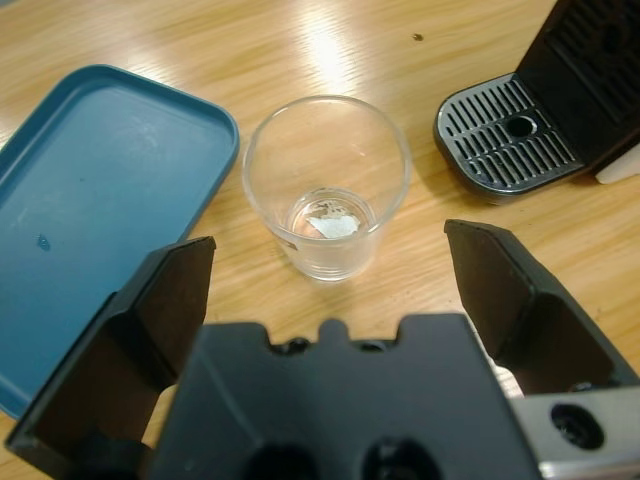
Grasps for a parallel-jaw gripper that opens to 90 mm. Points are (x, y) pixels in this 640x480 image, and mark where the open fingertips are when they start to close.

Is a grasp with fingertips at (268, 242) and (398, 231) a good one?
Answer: Yes

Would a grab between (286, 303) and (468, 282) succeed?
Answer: No

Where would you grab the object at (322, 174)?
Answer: [[266, 233], [398, 233]]

